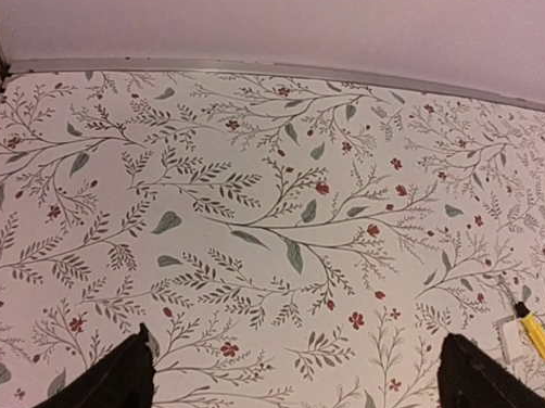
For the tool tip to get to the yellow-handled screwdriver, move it 12.0 in to the right, 10.1 in down and 7.3 in forward.
